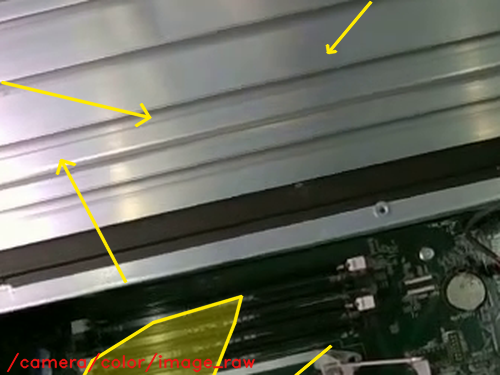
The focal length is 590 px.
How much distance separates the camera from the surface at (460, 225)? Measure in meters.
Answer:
0.313
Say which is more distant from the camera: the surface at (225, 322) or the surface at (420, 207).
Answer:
surface at (225, 322)
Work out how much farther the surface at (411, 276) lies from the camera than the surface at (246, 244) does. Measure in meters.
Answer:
0.137
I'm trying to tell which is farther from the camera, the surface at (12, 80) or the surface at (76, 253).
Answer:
surface at (12, 80)
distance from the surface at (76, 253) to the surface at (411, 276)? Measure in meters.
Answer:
0.194
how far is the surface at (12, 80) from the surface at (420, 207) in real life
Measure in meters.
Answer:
0.301
